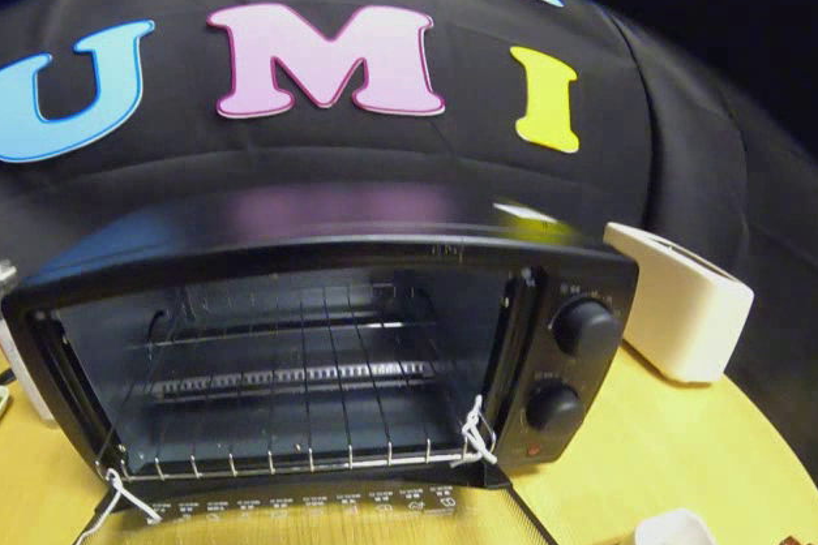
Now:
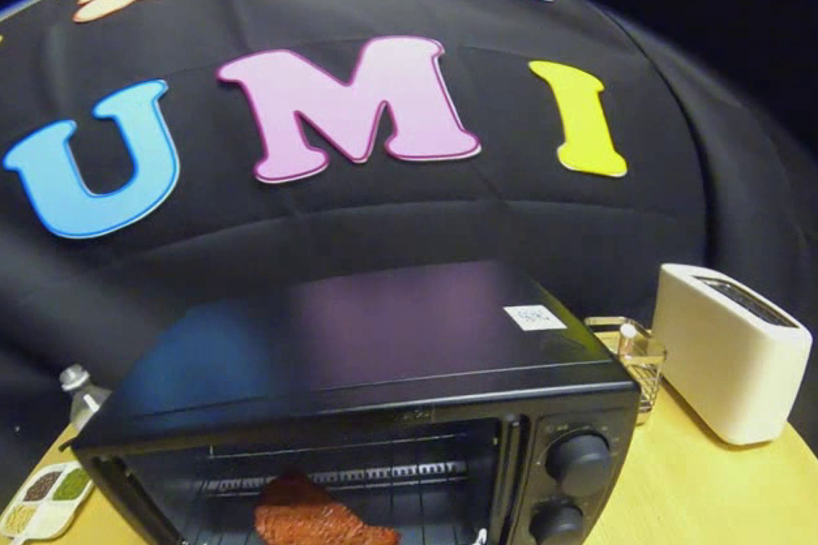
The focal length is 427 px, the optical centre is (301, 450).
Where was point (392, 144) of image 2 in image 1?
[359, 94]
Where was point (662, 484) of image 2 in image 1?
[618, 407]
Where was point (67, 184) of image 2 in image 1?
[22, 110]
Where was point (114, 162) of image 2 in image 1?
[77, 90]
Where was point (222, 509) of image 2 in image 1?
[160, 414]
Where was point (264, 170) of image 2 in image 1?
[226, 105]
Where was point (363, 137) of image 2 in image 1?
[333, 86]
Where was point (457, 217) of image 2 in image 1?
[407, 166]
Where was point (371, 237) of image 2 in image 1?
[318, 176]
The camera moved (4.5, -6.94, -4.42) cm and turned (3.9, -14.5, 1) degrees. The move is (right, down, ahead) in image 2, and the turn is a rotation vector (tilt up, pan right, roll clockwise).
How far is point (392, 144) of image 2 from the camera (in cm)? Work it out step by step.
Match in image 1: (359, 94)
Lens distortion: too large to triangulate
Depth by eye: about 46.1 cm
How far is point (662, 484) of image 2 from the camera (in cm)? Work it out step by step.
Match in image 1: (618, 407)
Lens distortion: too large to triangulate
Depth by eye: about 28.8 cm
